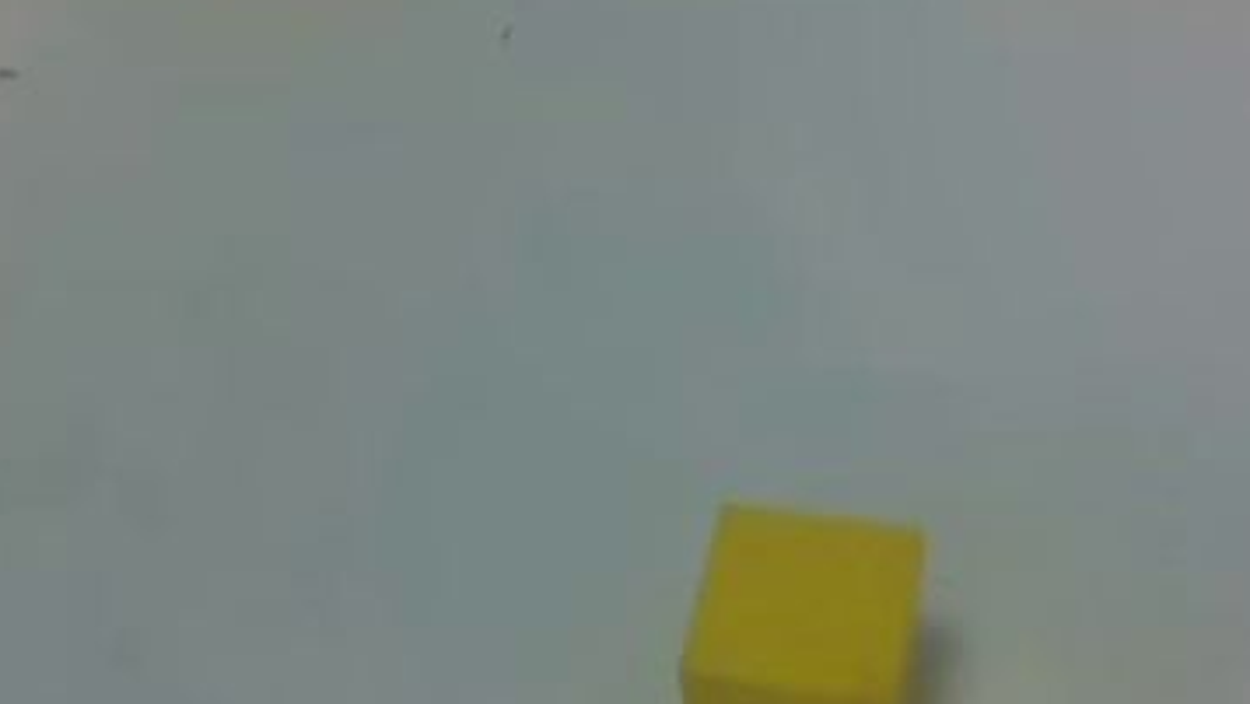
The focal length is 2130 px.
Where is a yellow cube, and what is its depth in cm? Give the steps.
Location: (807, 618)
Endpoints: (688, 640), (910, 669)
Apparent size = √((910 - 688)² + (669 - 640)²) = 224 px
Physical size ≈ 4.0 cm
Distance from the camera = focal length × physical size / apparent size = 2130 × 4.0 / 224 = 38.0 cm
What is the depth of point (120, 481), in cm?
47.6
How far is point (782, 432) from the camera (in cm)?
46.7
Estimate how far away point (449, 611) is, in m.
0.45
